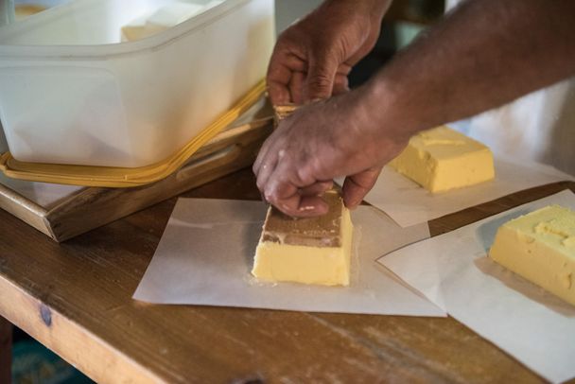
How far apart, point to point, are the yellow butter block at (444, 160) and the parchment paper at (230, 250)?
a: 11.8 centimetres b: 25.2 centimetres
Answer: b
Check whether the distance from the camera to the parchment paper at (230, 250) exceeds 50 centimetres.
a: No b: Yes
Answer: b
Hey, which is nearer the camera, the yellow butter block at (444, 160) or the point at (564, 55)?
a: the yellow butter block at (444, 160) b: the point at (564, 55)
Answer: b
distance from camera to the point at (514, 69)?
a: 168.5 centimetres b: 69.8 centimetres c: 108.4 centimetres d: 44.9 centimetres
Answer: b
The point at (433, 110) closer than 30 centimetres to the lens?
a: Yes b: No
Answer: b
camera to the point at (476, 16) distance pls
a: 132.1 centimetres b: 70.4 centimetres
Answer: b
